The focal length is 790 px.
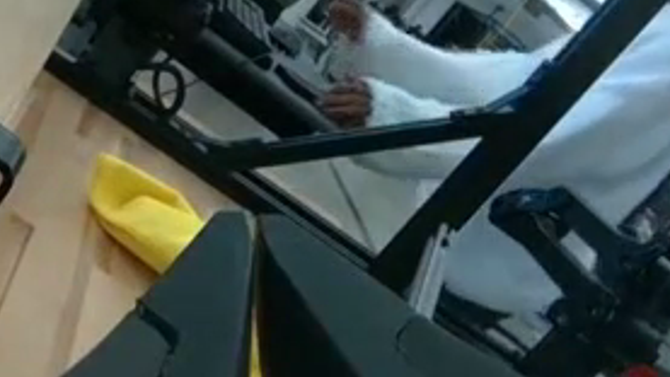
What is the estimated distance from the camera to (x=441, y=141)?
88.0 centimetres

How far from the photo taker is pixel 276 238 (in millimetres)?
97

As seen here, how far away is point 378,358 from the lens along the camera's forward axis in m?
0.069

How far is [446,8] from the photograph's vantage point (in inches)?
177.39

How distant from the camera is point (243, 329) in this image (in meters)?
0.073

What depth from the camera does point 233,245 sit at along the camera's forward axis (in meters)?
0.094
